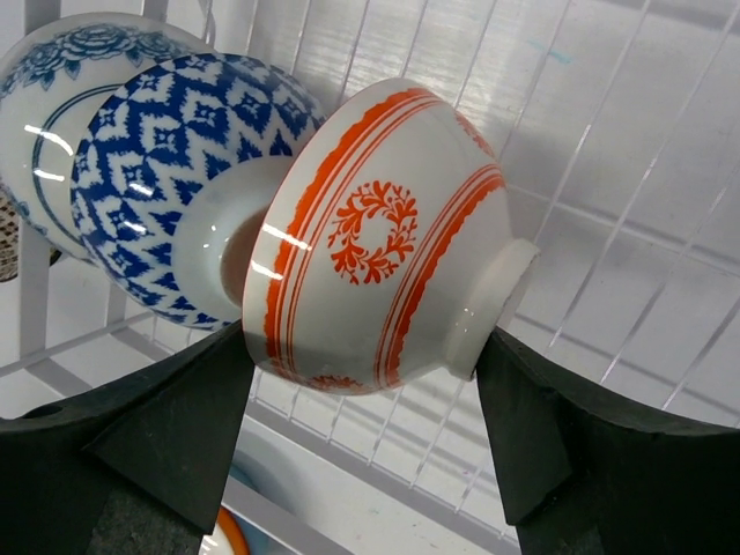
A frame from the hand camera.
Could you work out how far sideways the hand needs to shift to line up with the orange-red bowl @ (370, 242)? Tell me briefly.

0.3 centimeters to the right, more or less.

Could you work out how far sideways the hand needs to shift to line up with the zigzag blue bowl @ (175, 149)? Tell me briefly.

5.9 centimeters to the left, more or less.

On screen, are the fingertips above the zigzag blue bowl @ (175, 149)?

No.

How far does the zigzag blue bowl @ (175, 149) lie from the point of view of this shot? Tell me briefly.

Depth: 14.2 centimeters.

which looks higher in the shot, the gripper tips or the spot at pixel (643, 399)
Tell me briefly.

The gripper tips are higher in the shot.

